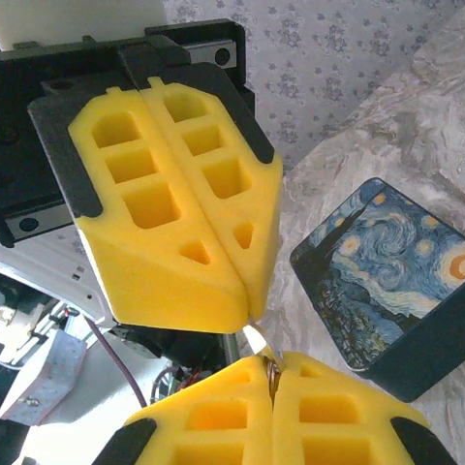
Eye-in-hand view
Question: Give me the range from the camera to the box at (398, 292).
Answer: ~0.288 meters

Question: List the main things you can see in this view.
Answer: Yellow and black gripper fingers, a box with a painted lid, a marbled surface, floral-patterned background, cables

Question: How much does the box at (398, 292) measure along its longest side?
Answer: ~0.182 meters

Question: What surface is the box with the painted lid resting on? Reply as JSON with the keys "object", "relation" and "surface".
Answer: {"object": "box with painted lid", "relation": "on", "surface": "grey and white marbled surface"}

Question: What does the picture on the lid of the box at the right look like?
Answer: It shows a swirling blue night sky with glowing yellow spots, like the painting The Starry Night.

